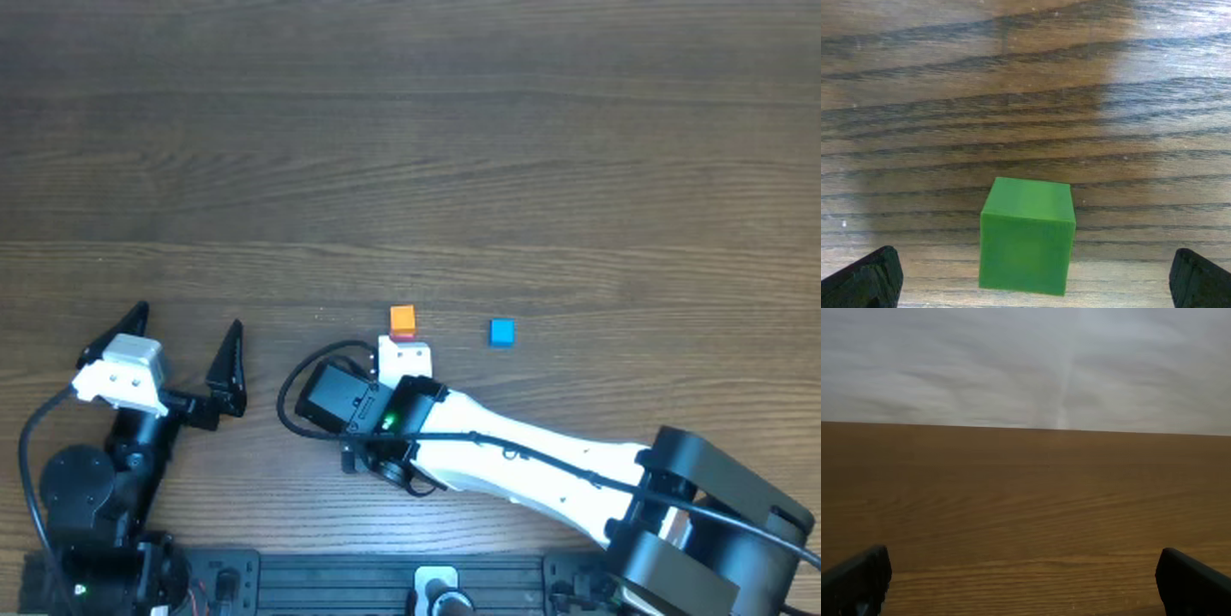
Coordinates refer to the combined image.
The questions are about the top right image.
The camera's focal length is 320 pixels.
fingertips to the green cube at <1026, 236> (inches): 0.6
